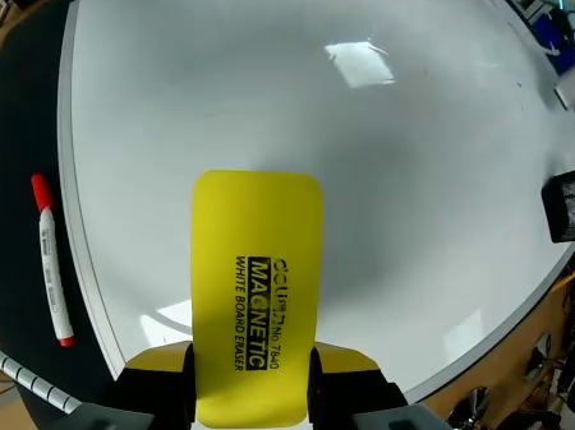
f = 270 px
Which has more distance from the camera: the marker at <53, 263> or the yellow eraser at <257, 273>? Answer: That would be the marker.
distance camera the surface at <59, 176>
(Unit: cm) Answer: That's 16.5 centimeters.
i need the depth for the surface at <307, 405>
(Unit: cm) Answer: I'd say 8.5 centimeters.
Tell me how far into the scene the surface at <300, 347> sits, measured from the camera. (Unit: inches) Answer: I'd estimate 3.5 inches.
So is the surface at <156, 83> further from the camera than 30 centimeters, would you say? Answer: no
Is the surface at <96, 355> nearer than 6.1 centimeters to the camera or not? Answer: no
